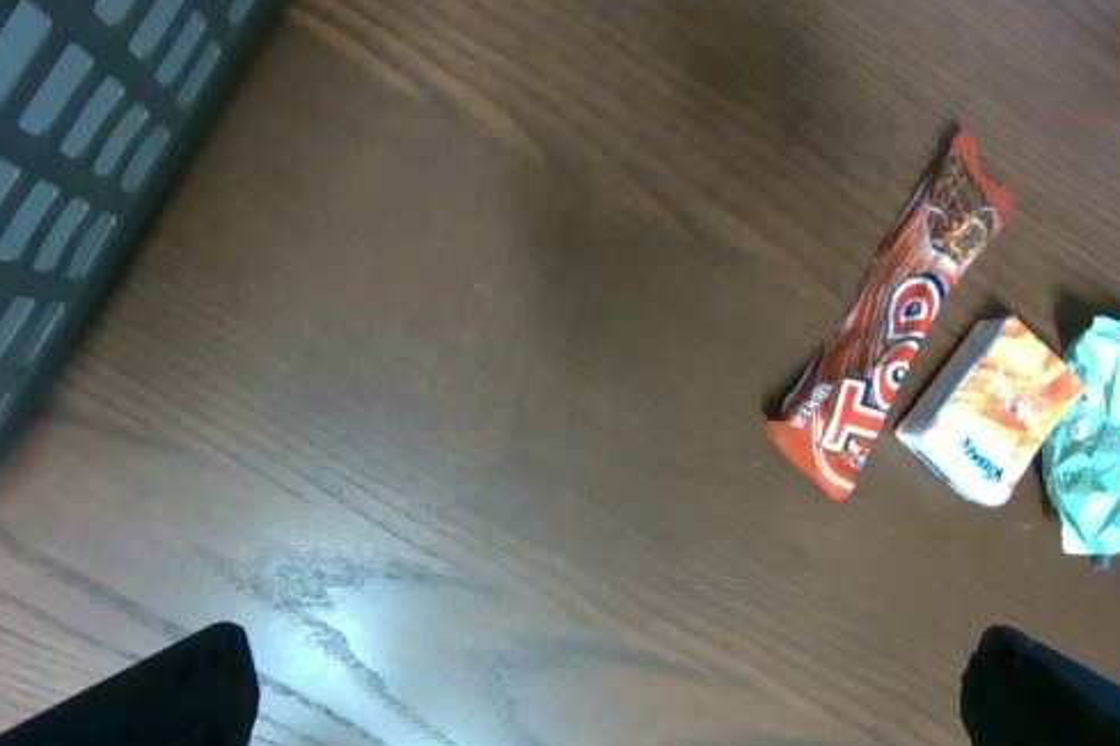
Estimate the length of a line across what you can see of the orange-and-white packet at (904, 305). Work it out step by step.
Physical span ~ 17.1 cm
Endpoints: (802, 469), (986, 176)
Span in the image = sqrt((986 - 802)**2 + (469 - 176)**2) = 346 px
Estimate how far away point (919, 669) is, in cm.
36.1
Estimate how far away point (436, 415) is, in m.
0.329
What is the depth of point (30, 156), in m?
0.200
